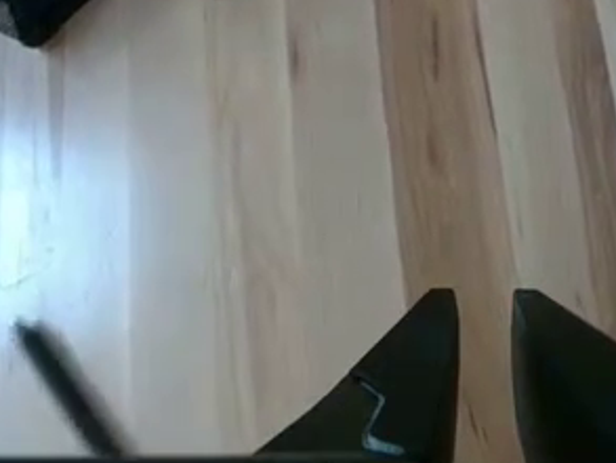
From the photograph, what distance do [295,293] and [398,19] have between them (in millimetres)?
119

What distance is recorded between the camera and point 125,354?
1.056 ft

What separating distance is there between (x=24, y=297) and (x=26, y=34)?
137 millimetres

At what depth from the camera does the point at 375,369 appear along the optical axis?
7.7 cm

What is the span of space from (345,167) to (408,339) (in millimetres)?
196

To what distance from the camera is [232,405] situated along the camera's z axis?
28.7 cm

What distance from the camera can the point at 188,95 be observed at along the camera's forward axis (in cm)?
32.9

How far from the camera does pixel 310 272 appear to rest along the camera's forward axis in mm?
278

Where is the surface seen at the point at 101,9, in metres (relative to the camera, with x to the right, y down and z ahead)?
(-0.104, -0.115, 0.371)

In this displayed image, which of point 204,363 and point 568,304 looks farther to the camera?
point 204,363

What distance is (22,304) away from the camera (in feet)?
1.189

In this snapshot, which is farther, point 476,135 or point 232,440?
point 232,440

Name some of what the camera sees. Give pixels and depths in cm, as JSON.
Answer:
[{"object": "thin black pen", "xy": [68, 388], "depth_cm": 33.6}]

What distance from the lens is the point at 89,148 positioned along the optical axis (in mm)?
358

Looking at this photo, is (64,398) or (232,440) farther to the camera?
(64,398)

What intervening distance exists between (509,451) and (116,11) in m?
0.285

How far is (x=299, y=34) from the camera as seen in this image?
11.83 inches

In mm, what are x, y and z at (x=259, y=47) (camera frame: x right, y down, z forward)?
(-21, -83, 312)
